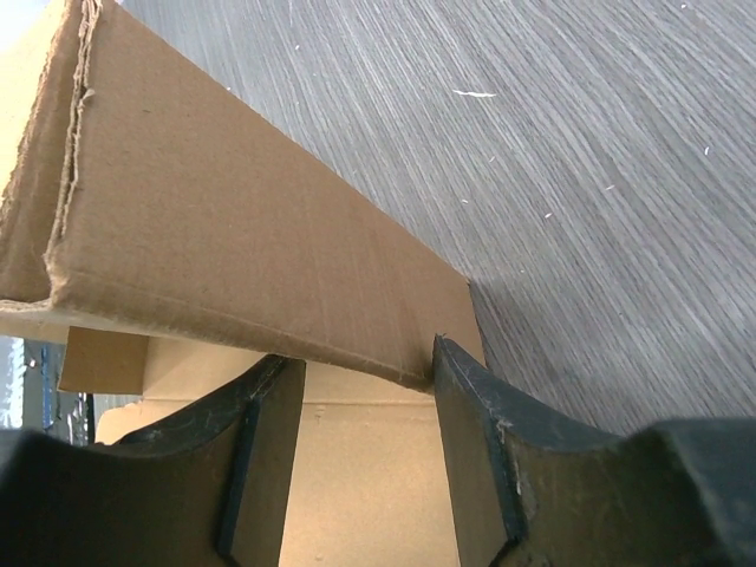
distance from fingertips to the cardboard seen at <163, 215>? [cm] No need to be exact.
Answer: ~8 cm
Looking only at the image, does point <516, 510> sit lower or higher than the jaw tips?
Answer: lower
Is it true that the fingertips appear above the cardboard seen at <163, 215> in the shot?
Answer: no
